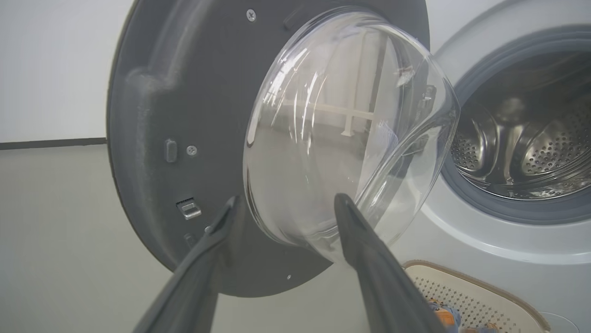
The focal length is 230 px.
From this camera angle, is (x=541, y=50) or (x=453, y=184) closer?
(x=541, y=50)

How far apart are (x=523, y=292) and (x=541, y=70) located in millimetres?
422

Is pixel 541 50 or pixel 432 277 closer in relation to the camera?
pixel 541 50

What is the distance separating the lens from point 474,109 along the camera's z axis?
1.269 ft

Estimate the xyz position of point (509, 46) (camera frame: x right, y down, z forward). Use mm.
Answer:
(321, -171, 321)

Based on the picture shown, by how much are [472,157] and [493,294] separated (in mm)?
304

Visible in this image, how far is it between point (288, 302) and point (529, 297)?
50.2 centimetres

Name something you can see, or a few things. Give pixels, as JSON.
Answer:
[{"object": "pale wall", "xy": [46, 69]}]

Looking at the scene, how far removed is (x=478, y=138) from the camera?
0.413 m

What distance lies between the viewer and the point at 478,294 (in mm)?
482

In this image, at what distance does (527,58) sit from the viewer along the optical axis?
0.320 meters

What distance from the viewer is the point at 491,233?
44.3 centimetres

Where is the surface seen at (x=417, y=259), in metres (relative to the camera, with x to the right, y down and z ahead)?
(0.309, 0.248, 0.565)

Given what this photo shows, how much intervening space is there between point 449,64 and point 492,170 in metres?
0.222

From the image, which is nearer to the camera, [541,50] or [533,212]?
[541,50]

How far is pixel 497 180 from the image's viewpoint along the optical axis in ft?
1.376

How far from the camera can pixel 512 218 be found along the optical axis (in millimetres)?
418

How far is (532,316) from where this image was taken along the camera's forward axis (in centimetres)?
41.8
